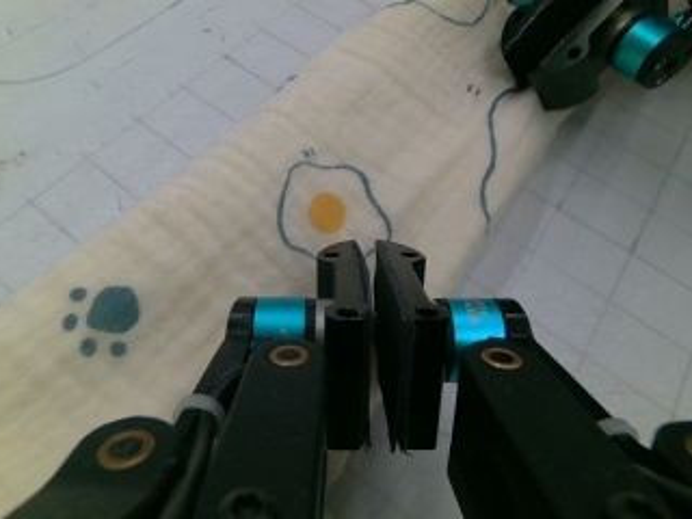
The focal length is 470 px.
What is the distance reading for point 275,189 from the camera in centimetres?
10.1

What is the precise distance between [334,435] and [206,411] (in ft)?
0.08

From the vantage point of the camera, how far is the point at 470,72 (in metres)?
0.15

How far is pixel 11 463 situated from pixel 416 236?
0.09 metres

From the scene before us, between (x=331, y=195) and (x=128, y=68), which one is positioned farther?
(x=128, y=68)

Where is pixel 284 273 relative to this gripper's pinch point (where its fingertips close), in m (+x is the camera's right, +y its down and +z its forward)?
(-0.016, -0.005, -0.017)

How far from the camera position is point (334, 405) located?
77 mm

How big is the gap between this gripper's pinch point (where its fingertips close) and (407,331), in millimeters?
41

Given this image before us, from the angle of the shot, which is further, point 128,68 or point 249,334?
point 128,68

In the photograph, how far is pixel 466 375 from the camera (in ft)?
0.22

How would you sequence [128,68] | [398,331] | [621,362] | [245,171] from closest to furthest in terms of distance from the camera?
1. [398,331]
2. [245,171]
3. [621,362]
4. [128,68]

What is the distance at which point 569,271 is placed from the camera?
0.14 metres

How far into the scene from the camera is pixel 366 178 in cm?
11.2

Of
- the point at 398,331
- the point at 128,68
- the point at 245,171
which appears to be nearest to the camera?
the point at 398,331

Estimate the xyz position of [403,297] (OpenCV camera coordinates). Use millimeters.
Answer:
(9, 6, 79)

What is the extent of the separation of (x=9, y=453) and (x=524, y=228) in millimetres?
135

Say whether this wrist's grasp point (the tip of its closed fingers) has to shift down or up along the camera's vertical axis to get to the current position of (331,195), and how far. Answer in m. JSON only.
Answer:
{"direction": "up", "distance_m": 0.022}

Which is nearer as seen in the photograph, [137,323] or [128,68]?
[137,323]

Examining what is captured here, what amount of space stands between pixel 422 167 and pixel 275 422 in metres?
0.08

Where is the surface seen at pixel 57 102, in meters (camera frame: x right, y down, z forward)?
(-0.090, -0.049, 0.141)

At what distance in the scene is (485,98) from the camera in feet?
0.48

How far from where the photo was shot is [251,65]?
0.522ft

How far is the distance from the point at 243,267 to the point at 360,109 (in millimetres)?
54

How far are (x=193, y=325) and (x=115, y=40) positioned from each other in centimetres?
12.1

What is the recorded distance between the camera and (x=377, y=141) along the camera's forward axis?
11.8cm

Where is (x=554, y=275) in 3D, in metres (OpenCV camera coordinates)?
(0.059, 0.005, 0.137)

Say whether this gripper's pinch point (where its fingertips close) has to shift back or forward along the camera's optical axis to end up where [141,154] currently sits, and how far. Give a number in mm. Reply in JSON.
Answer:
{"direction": "forward", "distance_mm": 22}
